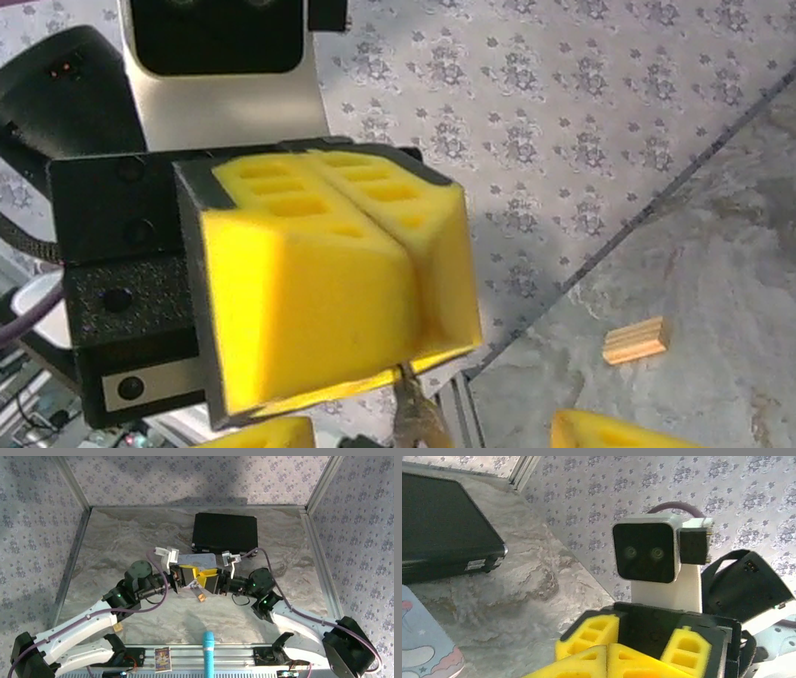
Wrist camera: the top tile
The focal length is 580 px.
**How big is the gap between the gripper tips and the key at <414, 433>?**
0.3 centimeters

